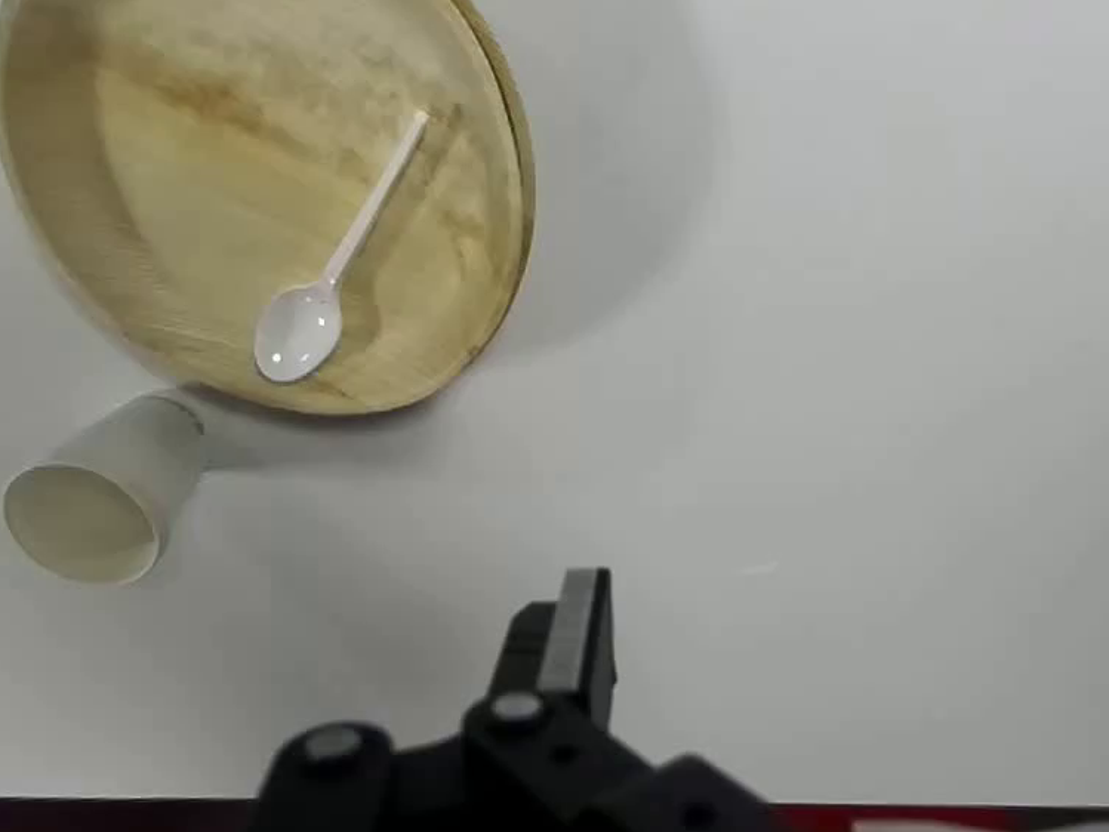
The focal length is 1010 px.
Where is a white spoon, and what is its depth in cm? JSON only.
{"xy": [299, 329], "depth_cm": 52.3}
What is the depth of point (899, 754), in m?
0.730
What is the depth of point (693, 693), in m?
0.704
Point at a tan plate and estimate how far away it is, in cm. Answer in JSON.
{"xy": [213, 73], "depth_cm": 47.5}
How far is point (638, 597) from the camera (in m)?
0.661
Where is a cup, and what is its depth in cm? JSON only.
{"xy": [141, 480], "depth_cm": 52.1}
